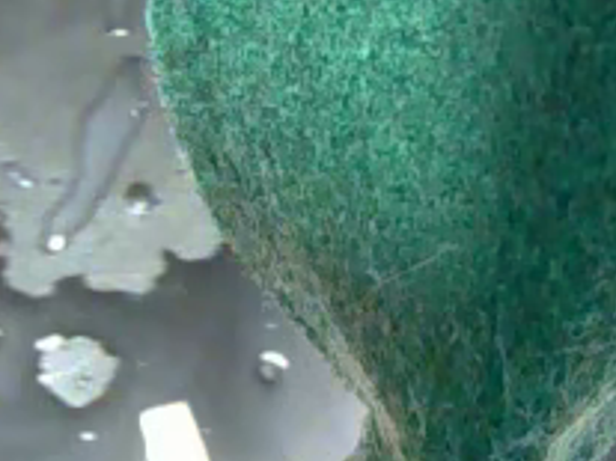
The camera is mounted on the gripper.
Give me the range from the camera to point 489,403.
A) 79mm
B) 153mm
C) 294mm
A
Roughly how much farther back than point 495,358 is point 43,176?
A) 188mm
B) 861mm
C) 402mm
A
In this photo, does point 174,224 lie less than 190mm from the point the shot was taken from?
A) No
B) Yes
A
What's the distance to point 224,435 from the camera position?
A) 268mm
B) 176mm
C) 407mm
A
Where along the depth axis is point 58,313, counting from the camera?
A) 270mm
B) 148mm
A
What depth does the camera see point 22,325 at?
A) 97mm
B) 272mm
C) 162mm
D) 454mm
B
